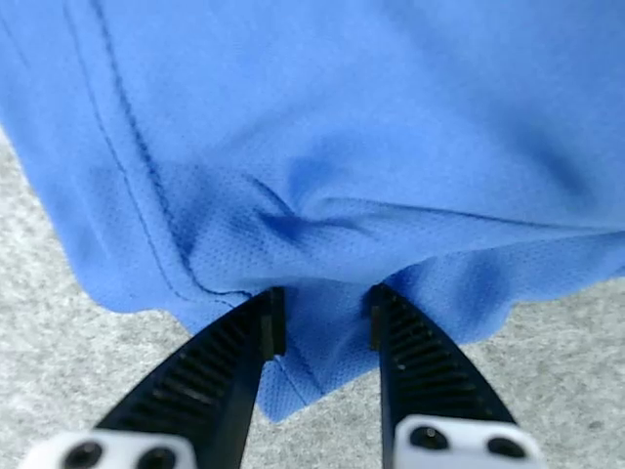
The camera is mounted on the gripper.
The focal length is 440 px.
Q: Tell me the distance from the viewpoint to the spot at pixel (477, 454). Answer in a sentence.
A: The depth is 0.072 metres.
Q: Check whether the distance from the camera to the spot at pixel (361, 205) exceeds 0.05 metres. (yes/no)
A: yes
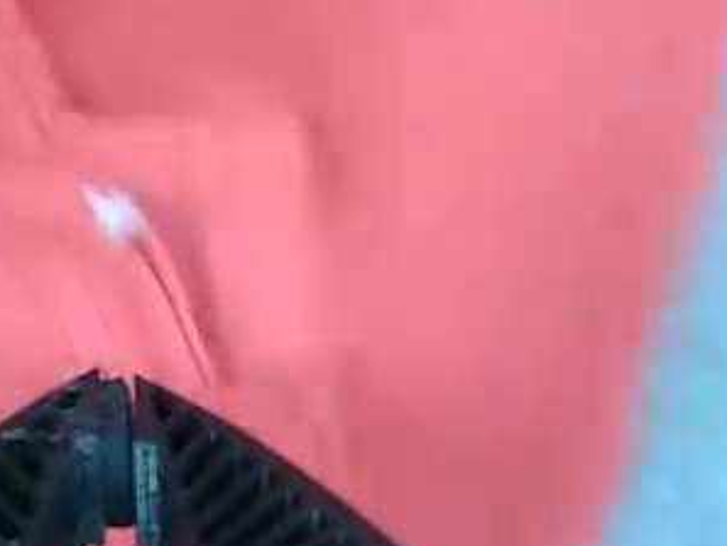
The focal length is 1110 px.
Q: Tell me the distance from the viewpoint to the spot at pixel (693, 370). Answer in a sentence.
A: The depth is 0.191 metres.
Q: Check whether the distance from the camera to the spot at pixel (243, 449) exceeds 0.05 metres. (yes/no)
A: yes
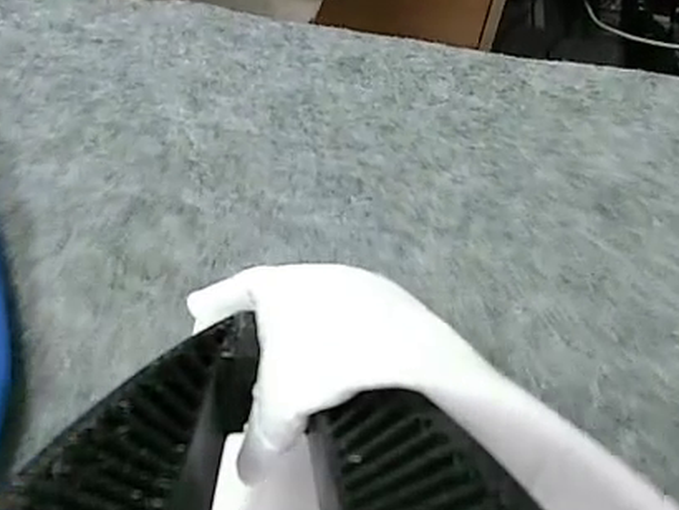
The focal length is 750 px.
Q: Tell me the distance from the viewpoint to the spot at pixel (57, 166). Answer in a sentence.
A: The depth is 0.251 metres.
Q: Check whether the distance from the camera to the spot at pixel (221, 245) exceeds 0.5 metres. (yes/no)
A: no
